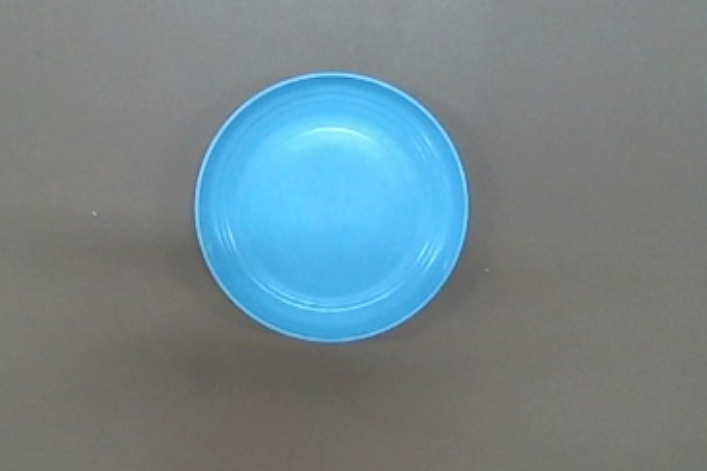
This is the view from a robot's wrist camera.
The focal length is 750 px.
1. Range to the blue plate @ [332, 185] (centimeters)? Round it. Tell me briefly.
Looks like 56 centimeters.
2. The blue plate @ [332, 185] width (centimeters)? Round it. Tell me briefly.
About 20 centimeters, judging by the image.
